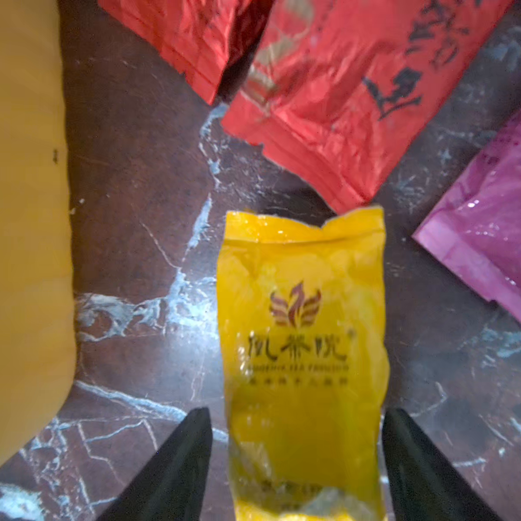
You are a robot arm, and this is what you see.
the yellow tea bag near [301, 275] lateral offset from jaws = Right: 0.1cm.
EE-frame delta to the red sachet near [359, 67] = Right: 1.7cm, up: 9.5cm and forward: 3.1cm.
gripper advance to level with the yellow tea bag = 1.6cm.
